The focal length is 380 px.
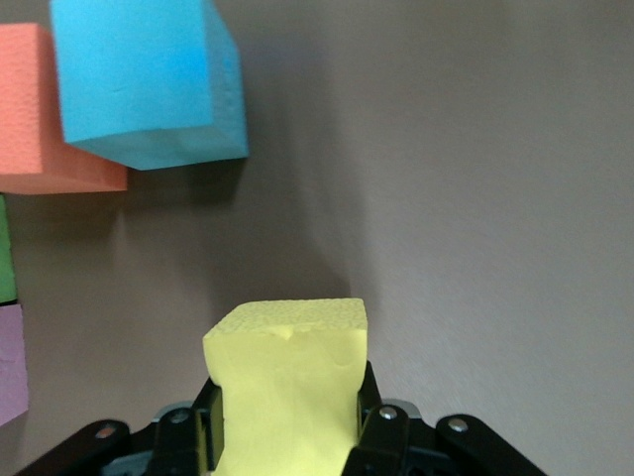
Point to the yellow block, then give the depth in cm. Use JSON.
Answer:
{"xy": [287, 388], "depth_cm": 12.9}

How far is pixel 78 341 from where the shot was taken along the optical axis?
0.698 feet

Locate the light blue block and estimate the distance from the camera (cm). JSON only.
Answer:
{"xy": [150, 79], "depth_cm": 15.0}

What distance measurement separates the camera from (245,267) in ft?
0.684

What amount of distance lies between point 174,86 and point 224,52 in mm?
41

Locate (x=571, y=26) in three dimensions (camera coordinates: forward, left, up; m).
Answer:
(0.201, -0.133, 0.113)

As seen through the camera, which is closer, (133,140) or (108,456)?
(108,456)

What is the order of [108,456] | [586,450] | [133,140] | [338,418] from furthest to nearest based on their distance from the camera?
[586,450] → [133,140] → [338,418] → [108,456]

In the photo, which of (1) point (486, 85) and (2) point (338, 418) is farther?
(1) point (486, 85)

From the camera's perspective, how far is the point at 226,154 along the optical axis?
19.7 centimetres

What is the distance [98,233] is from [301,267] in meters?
0.115

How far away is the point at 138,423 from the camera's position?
21.1 cm

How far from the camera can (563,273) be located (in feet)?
0.659

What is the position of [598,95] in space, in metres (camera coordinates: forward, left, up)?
(0.200, -0.147, 0.076)

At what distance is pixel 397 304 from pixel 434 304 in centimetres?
1.9

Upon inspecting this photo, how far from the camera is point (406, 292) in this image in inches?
8.06

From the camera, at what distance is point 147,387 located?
21.1cm

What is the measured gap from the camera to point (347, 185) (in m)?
0.206
